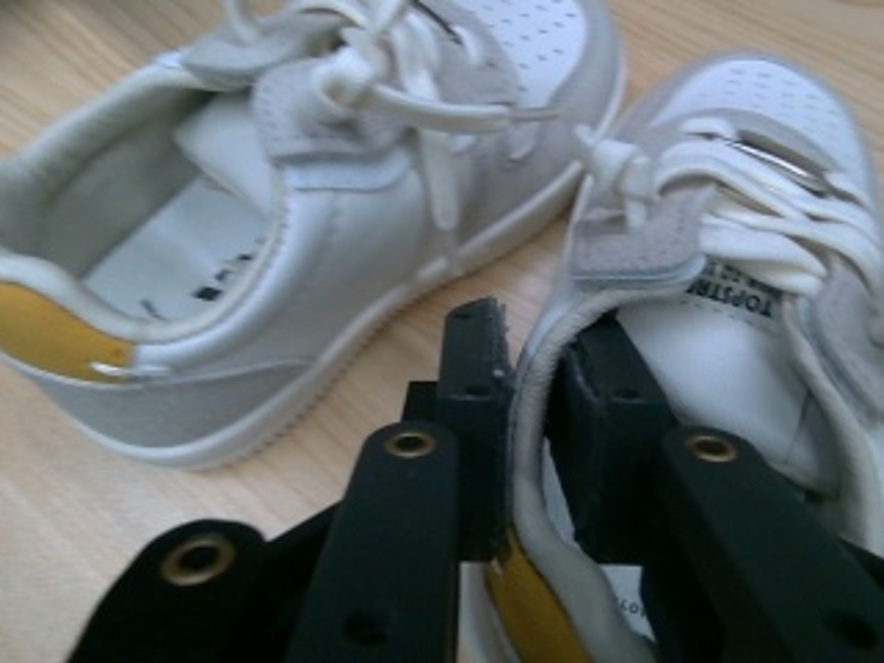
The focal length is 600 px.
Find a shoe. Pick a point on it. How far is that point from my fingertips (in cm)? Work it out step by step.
Where the fingertips would meet: at (524, 366), depth ≈ 11.2 cm
Shoe: at (178, 255), depth ≈ 13.7 cm
Forward = object depth − fingertip depth = 13.7 − 11.2 = 2.5 cm
Right of the fingertips ≈ -7.7 cm
Down from the fingertips ≈ -2.4 cm
Straight-line distance = √(forward² + right² + down²) = √(2.5² + (-7.7)² + (-2.4)²) = 8.4 cm
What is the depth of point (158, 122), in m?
0.120
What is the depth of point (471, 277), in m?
0.162
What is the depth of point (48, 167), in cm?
11.1
